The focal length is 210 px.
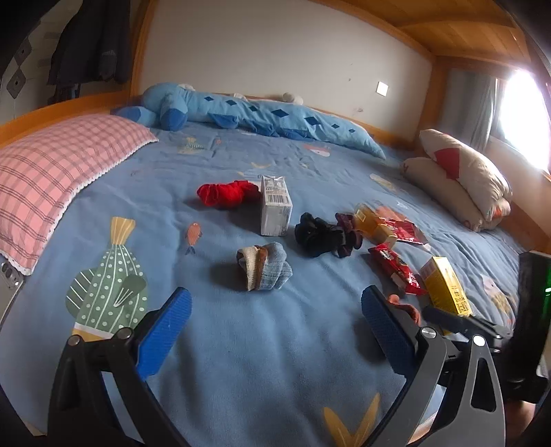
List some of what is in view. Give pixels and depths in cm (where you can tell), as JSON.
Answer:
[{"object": "red sock", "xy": [227, 194], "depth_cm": 31.8}, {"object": "rolled blue sock", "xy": [267, 270], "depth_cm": 20.4}, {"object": "maroon sock", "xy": [350, 234]}, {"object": "bed", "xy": [240, 360], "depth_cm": 15.4}, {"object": "white carton", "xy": [275, 206], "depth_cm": 28.0}, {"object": "black sock", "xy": [317, 234], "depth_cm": 28.4}]

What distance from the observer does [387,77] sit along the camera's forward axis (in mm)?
1027

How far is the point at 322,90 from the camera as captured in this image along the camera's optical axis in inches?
42.15

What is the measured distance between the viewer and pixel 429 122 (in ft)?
3.762

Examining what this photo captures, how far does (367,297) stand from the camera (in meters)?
0.104

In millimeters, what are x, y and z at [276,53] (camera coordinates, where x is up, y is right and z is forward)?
(1005, -4, 897)

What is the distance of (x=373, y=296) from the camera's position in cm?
9.7

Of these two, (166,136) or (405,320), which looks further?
(166,136)

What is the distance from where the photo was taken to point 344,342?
0.184 m

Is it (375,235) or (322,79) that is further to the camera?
(322,79)

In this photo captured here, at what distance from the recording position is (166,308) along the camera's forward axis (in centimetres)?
8.4

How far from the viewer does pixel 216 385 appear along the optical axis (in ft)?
0.429

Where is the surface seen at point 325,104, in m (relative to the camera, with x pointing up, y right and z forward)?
(0.781, 0.300, 1.123)

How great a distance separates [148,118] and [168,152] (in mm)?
430

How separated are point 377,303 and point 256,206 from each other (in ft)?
0.965

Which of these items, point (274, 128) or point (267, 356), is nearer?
point (267, 356)

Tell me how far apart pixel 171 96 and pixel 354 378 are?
1.093 meters

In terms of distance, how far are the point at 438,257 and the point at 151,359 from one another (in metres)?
0.364
